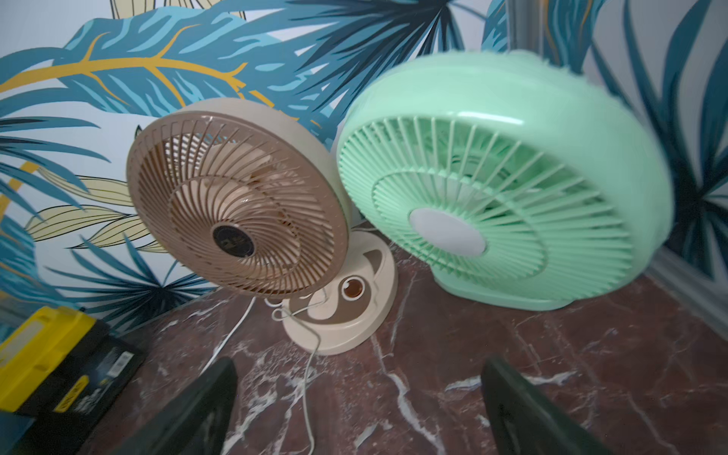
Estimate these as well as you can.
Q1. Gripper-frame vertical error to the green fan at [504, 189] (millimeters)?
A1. up 43 mm

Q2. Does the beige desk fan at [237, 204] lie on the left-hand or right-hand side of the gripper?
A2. left

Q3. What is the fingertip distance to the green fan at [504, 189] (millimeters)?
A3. 111 mm

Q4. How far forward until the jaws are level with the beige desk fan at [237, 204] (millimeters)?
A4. 168 mm

